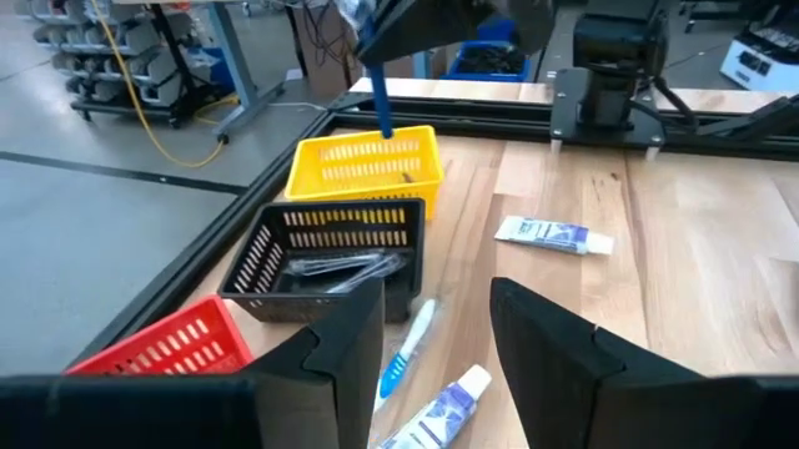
(1) If the tube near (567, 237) were knocked straight sideways toward the closer of the photo's left and right edges, which edge would it head for, right or left?
Solution: right
(2) Which half of the picture (left or right) would you mask so that the tube disappears?
Solution: right
